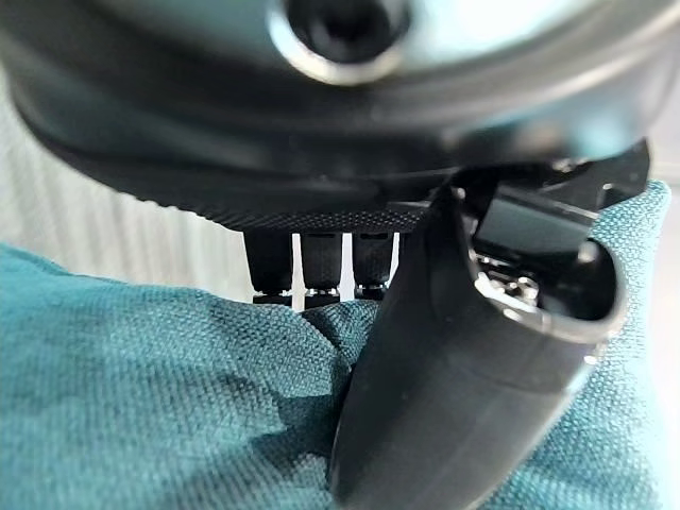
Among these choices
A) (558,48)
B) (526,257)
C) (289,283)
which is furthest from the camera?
(289,283)

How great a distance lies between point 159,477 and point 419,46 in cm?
9.4

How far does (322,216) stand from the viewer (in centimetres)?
8.1

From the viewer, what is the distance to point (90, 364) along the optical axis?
0.269ft

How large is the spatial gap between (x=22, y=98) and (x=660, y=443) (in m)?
0.15

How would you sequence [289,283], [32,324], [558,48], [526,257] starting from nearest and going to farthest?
1. [558,48]
2. [526,257]
3. [32,324]
4. [289,283]

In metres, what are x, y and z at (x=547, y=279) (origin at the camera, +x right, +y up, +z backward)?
(0.037, -0.002, -0.062)

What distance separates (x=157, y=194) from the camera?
67 mm

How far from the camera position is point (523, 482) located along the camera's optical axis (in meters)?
0.07

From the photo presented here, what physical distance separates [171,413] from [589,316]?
0.298ft

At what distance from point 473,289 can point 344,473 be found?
5.5 cm

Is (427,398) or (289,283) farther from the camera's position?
(289,283)

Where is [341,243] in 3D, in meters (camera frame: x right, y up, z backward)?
(-0.006, 0.010, -0.134)

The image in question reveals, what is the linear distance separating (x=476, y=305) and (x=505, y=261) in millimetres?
16

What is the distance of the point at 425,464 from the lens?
64 millimetres

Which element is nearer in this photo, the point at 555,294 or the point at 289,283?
the point at 555,294

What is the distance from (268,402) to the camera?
0.259ft

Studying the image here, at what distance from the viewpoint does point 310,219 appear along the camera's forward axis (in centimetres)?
8.1

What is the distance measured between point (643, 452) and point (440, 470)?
0.05m

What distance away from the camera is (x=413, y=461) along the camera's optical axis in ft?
0.21

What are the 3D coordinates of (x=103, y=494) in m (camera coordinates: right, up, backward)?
(-0.052, -0.047, -0.065)

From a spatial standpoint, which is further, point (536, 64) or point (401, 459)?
point (401, 459)

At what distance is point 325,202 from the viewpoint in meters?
0.07
